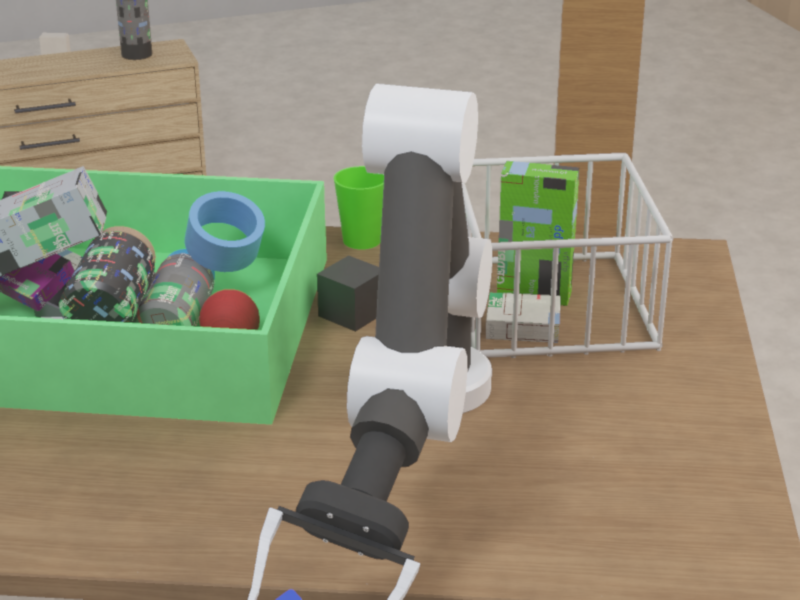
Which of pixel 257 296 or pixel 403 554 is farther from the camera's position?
pixel 257 296

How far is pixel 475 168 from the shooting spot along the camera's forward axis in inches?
164.25

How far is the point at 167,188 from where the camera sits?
2.000m

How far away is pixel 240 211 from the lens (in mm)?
1912

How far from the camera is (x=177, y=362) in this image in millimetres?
1664

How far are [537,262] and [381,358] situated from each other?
55.3 cm

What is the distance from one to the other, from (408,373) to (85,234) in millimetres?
596

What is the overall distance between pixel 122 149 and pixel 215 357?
2.064m

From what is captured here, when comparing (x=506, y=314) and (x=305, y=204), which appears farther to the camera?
(x=305, y=204)

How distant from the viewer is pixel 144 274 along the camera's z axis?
1.788 metres

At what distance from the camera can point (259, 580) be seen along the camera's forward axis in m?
1.274

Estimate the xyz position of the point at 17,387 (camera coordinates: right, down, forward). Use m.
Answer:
(-0.441, 0.101, 1.706)

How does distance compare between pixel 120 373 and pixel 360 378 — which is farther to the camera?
pixel 120 373

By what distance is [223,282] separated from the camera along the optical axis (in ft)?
6.485

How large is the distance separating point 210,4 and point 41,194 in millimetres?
3578

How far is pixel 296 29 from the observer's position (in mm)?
5188

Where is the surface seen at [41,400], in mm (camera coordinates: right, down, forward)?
(-415, 116, 1711)

